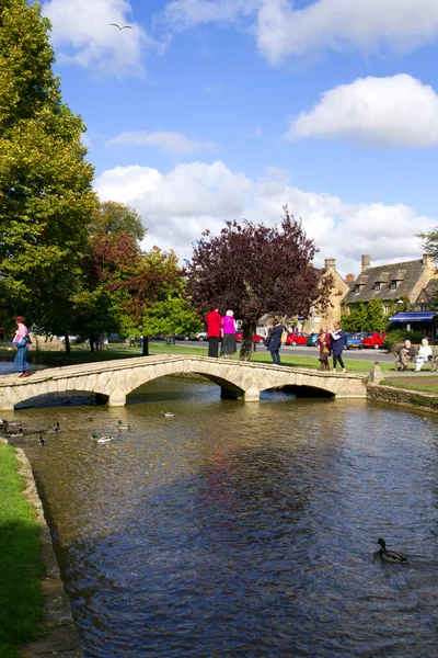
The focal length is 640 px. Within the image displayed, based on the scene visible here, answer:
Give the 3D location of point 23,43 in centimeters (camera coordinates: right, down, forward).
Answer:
(-823, -1201, 2689)

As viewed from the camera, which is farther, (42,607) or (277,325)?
(277,325)

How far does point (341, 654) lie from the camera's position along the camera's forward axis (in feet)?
23.2

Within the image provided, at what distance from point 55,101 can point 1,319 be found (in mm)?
12888

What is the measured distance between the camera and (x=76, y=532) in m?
10.8

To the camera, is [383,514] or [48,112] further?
[48,112]

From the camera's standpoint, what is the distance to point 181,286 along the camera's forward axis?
3891 cm

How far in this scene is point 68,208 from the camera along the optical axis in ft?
87.3

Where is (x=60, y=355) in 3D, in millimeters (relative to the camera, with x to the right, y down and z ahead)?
(-11860, 2011, 47875)

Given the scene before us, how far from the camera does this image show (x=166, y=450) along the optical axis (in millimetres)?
17219

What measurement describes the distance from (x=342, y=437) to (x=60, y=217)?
15.3 metres

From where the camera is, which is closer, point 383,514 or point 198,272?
point 383,514

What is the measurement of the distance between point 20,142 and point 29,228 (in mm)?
3329

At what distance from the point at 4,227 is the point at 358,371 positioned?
59.9 feet

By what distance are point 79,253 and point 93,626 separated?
25.3 meters

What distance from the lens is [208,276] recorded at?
108 feet

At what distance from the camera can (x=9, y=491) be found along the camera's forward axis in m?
10.9

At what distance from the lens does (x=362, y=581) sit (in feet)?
29.3

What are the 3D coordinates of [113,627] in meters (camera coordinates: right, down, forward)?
(-1.26, 3.57, 7.63)

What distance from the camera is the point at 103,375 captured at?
24688mm

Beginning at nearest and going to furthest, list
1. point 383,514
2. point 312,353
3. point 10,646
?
1. point 10,646
2. point 383,514
3. point 312,353

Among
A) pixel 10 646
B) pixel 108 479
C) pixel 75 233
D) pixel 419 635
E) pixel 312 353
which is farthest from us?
pixel 312 353

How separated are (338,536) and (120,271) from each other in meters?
28.6
